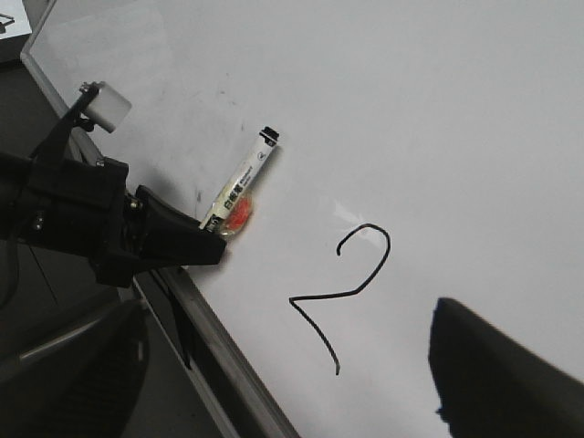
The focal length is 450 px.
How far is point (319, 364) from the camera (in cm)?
29.4
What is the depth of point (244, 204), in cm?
35.3
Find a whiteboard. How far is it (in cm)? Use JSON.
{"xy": [426, 118], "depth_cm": 28.9}
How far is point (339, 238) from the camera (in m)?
0.307
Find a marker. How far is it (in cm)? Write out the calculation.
Position in the image: (250, 166)
Edge pixels: (206, 230), (273, 130)
Apparent size = sqrt((273 - 206)^2 + (230 - 130)^2) = 120 px
Actual size: about 9.4 cm
Depth = focal length * actual size / apparent size = 450 * 9.4 / 120 = 35.2 cm
